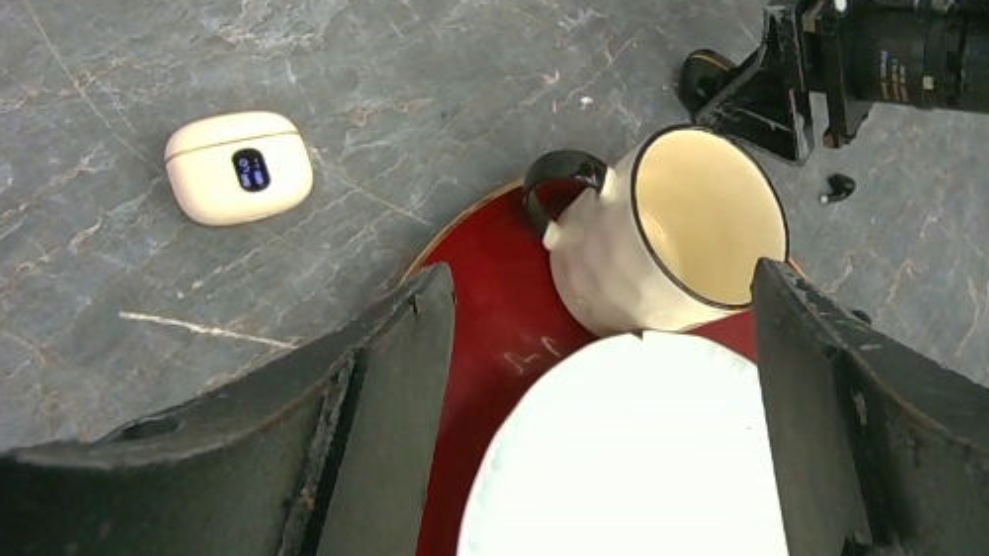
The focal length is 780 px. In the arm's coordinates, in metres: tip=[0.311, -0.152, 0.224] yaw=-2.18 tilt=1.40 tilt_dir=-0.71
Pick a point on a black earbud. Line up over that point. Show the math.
Black earbud: at (843, 186)
Going straight down, the gripper lands at: (343, 443)
Offset right in the picture ~ 0.313 m
Offset up in the picture ~ 0.196 m
Picture right, in the arm's axes = (cos(yaw), sin(yaw)) = (cos(-2.18), sin(-2.18)) = (-0.572, -0.820)
Picture up, in the arm's axes = (-sin(yaw), cos(yaw)) = (0.820, -0.572)
Move = offset right * picture right + offset up * picture up = 0.313 * (-0.572, -0.820) + 0.196 * (0.820, -0.572) = (-0.018, -0.369) m
New position = tip + move = (0.311, -0.152) + (-0.018, -0.369) = (0.293, -0.521) m
Length of the move = sqrt((-0.018)**2 + (-0.369)**2) = 0.369 m
Lined up before moving (within 0.02 m)? 0.369 >= 0.02, so no
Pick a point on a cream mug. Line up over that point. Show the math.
Cream mug: at (693, 206)
Going straight down, the gripper lands at: (343, 443)
Offset right in the picture ~ 0.148 m
Offset up in the picture ~ 0.123 m
Picture right, in the arm's axes = (cos(yaw), sin(yaw)) = (cos(-2.18), sin(-2.18)) = (-0.572, -0.820)
Picture up, in the arm's axes = (-sin(yaw), cos(yaw)) = (0.820, -0.572)
Move = offset right * picture right + offset up * picture up = 0.148 * (-0.572, -0.820) + 0.123 * (0.820, -0.572) = (0.016, -0.192) m
New position = tip + move = (0.311, -0.152) + (0.016, -0.192) = (0.327, -0.344) m
Length of the move = sqrt(0.016**2 + (-0.192)**2) = 0.193 m
Lined up before moving (within 0.02 m)? 0.193 >= 0.02, so no
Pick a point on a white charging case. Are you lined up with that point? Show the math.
White charging case: at (240, 169)
Going straight down, the gripper lands at: (343, 443)
Offset right in the picture ~ -0.063 m
Offset up in the picture ~ 0.097 m
Picture right, in the arm's axes = (cos(yaw), sin(yaw)) = (cos(-2.18), sin(-2.18)) = (-0.572, -0.820)
Picture up, in the arm's axes = (-sin(yaw), cos(yaw)) = (0.820, -0.572)
Move = offset right * picture right + offset up * picture up = -0.063 * (-0.572, -0.820) + 0.097 * (0.820, -0.572) = (0.116, -0.004) m
New position = tip + move = (0.311, -0.152) + (0.116, -0.004) = (0.427, -0.156) m
Length of the move = sqrt(0.116**2 + (-0.004)**2) = 0.116 m
Lined up (within 0.02 m)? 0.116 >= 0.02, so no
